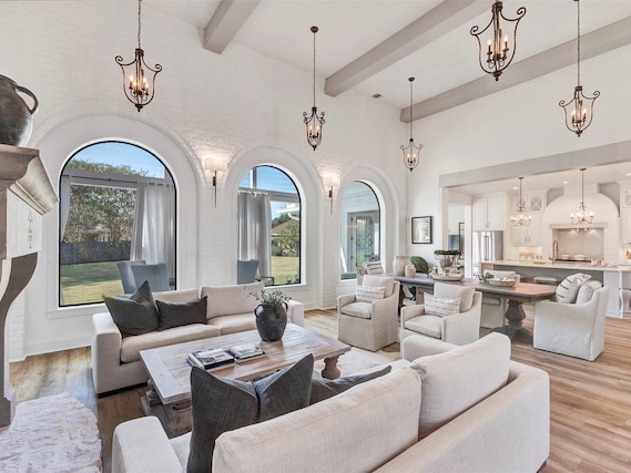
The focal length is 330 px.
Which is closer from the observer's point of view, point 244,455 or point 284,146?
point 244,455

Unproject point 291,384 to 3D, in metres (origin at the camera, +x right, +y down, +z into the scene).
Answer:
(-0.09, 0.53, 1.16)

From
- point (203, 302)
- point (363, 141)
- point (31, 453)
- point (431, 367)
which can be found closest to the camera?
point (431, 367)

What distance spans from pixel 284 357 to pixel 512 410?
62.1 inches

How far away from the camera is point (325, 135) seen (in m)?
6.29

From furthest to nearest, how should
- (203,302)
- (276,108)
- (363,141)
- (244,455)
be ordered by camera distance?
(363,141)
(276,108)
(203,302)
(244,455)

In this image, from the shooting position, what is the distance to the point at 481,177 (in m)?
6.34

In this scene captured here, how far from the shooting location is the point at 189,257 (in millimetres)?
4861

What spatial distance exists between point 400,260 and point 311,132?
2787 millimetres

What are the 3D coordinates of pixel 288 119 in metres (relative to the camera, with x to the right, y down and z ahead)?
(-0.47, -2.10, 5.82)

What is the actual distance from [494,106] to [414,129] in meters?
1.80

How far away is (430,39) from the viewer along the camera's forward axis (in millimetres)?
4659

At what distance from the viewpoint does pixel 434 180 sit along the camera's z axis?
7.19m

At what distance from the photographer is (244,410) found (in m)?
1.09

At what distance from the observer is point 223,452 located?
83 centimetres

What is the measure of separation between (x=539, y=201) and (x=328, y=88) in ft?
22.9

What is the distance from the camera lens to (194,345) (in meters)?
2.82

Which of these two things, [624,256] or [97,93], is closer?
[97,93]

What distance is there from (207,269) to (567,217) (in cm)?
901

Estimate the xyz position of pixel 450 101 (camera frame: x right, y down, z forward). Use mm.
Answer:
(2806, -2804, 6696)

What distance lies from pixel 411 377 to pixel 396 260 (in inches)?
193

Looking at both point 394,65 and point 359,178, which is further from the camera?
point 359,178

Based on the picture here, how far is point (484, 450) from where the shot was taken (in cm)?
131
